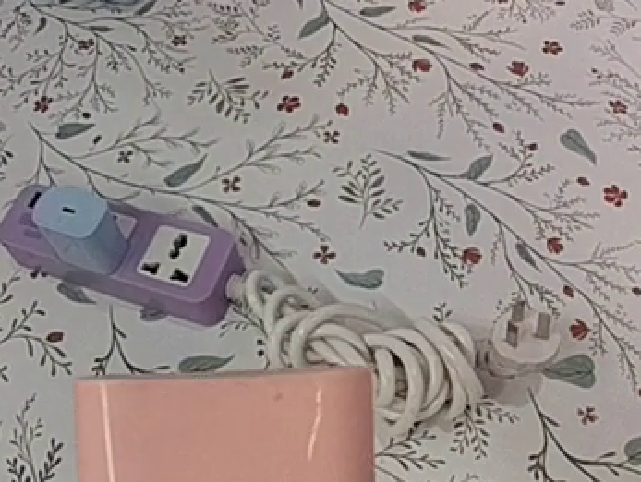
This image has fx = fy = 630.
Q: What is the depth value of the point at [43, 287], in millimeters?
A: 380 millimeters or so.
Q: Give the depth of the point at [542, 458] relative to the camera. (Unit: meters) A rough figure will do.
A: Approximately 0.30 meters.
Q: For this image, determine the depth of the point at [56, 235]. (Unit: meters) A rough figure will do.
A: About 0.32 meters from the camera.
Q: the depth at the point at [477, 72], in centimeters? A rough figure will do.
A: Estimated at 45 centimeters.
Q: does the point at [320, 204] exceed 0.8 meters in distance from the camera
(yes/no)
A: No
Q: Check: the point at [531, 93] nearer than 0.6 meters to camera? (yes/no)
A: Yes
